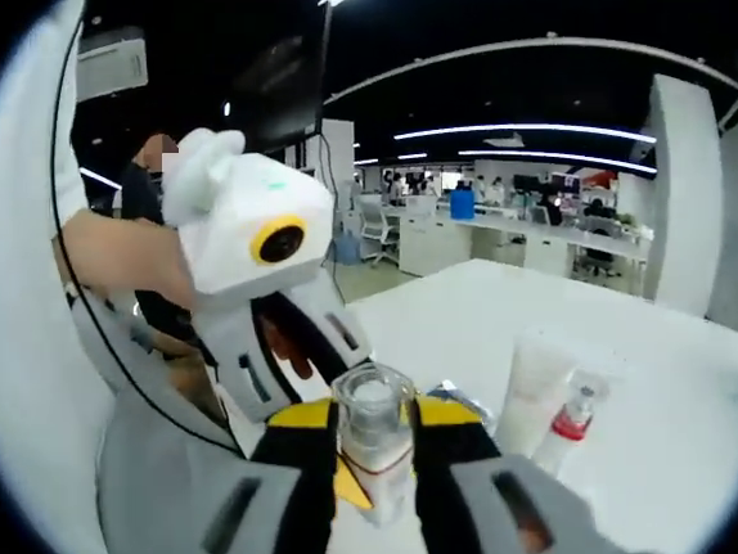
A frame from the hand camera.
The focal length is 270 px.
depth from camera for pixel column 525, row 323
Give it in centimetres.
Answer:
Roughly 58.7 cm from the viewpoint.
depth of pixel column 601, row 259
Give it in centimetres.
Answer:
238.3 cm from the camera.
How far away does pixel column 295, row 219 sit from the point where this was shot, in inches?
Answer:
Pixel column 295, row 219 sits about 4.2 in away.
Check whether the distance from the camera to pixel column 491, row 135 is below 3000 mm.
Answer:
no
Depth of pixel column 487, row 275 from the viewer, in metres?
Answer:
Somewhere near 0.961 m.
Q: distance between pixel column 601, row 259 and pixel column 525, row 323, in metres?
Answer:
They're about 3.051 m apart.
